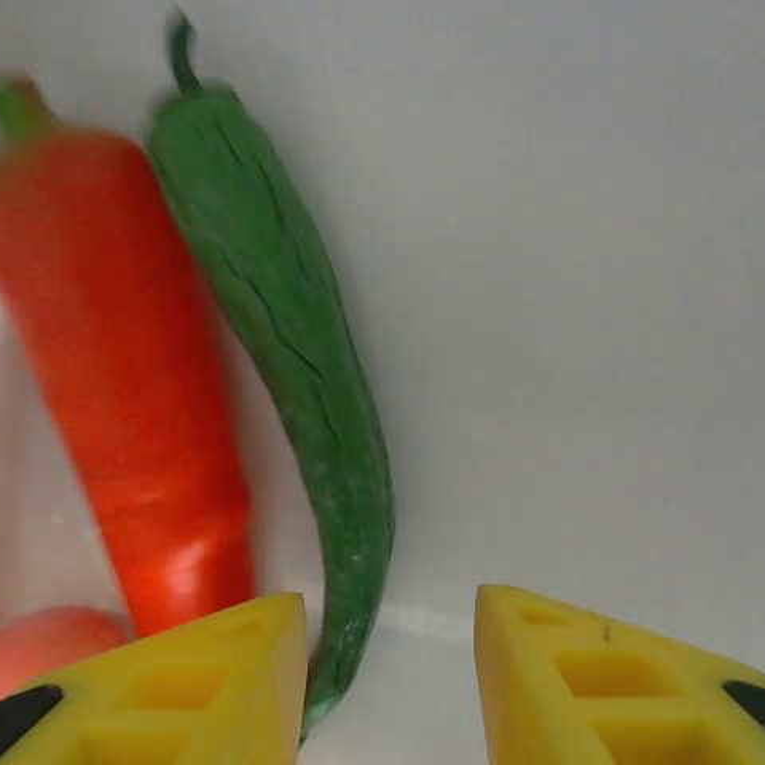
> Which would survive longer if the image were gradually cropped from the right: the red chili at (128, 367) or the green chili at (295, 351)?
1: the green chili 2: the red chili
2: the red chili
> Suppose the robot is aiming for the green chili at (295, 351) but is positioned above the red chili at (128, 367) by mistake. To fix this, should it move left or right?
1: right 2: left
1: right
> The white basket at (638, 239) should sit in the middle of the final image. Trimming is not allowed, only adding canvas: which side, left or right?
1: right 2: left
1: right
